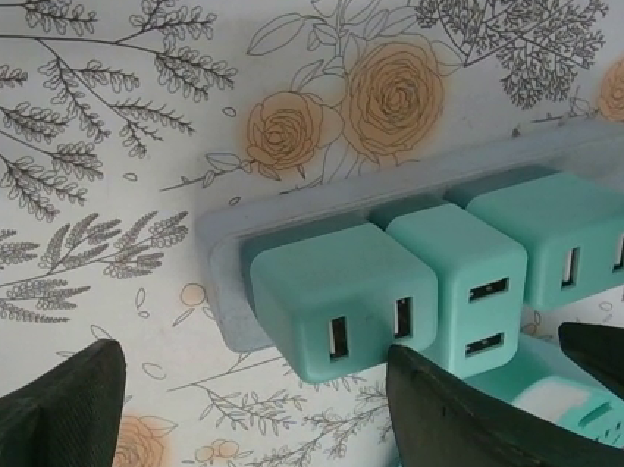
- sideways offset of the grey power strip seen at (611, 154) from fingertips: right 13.1 centimeters
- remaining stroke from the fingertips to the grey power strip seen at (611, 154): 9.0 centimeters
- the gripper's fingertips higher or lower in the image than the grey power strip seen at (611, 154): lower
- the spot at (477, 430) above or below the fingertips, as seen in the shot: below
